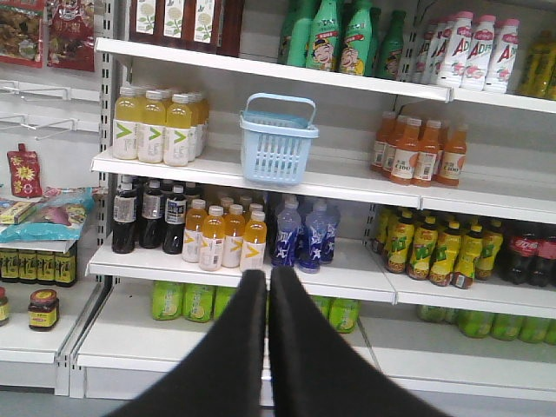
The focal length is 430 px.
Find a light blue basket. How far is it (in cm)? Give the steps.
Pixel: (276, 139)
Edge pixels: (243, 135), (310, 142)
Size in pixels = sqrt((310 - 243)^2 + (142 - 135)^2) = 67 px
Physical size ≈ 16.8 cm
Depth = focal length * physical size / size in pixels = 430 * 16.8 / 67 = 107.8 cm
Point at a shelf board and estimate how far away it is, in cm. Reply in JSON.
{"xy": [352, 277], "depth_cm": 131.1}
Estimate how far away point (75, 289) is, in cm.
147.4
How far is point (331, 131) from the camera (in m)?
1.460
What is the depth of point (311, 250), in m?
1.278
